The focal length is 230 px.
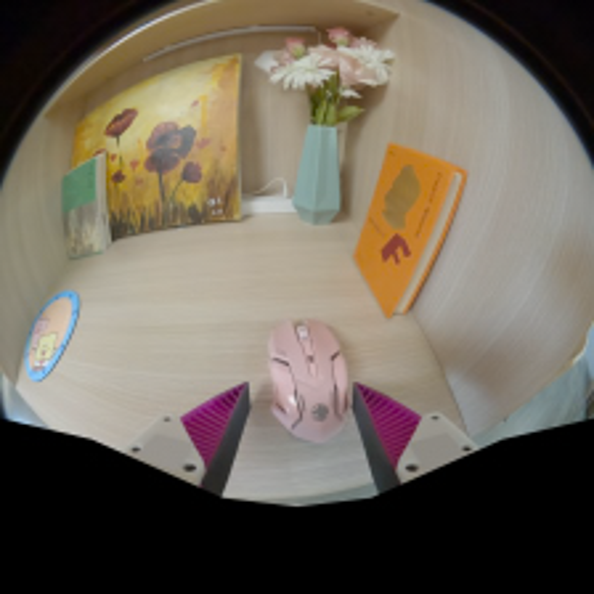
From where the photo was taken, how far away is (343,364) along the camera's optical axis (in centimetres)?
18.5

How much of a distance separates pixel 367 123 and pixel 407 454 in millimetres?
470

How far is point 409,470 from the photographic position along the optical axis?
60 millimetres

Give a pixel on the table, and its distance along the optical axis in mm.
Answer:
(186, 319), 258 mm

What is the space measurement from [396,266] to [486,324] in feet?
0.41

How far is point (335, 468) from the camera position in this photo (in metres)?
0.15

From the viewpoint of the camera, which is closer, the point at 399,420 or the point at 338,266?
the point at 399,420

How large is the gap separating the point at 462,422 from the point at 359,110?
48.6 cm

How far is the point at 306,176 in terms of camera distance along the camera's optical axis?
38.3 cm

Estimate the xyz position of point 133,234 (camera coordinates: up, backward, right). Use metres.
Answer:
(0.141, -0.420, -0.375)

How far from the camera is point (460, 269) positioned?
188 mm

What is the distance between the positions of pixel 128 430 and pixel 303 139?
1.955 feet

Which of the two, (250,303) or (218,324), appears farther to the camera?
(250,303)

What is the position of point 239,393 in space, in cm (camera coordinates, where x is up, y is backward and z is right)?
(-6.3, -13.7, -3.7)

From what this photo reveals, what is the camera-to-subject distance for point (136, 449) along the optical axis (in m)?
0.06

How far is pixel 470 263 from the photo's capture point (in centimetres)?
17.2

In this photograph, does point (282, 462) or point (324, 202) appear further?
point (324, 202)

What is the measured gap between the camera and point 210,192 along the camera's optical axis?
403 millimetres
